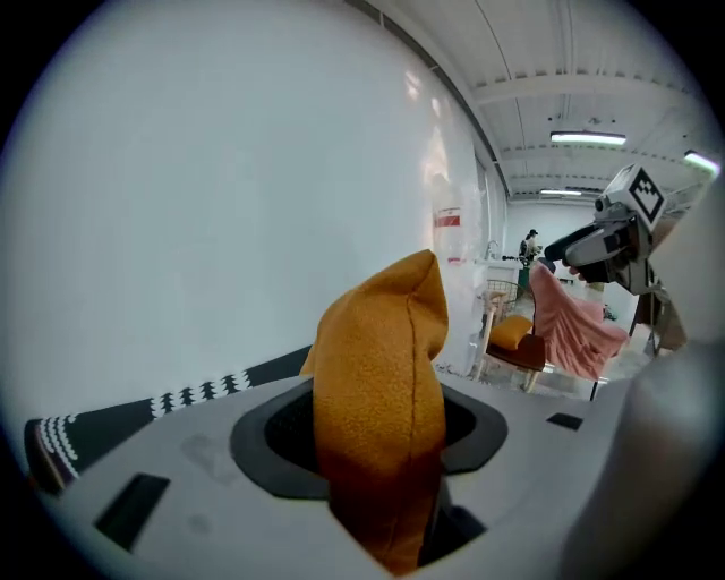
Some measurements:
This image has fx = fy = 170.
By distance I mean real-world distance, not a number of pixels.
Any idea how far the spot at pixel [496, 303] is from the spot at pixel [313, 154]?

48.3 inches

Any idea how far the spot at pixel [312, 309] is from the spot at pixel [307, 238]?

9.0 inches

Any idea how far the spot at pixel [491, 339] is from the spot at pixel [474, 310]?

7.3 inches

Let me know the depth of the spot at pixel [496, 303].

37.0 inches

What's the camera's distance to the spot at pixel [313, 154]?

17.7 inches

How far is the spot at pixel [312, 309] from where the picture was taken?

21.4 inches

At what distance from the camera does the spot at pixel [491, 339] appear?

30.9 inches

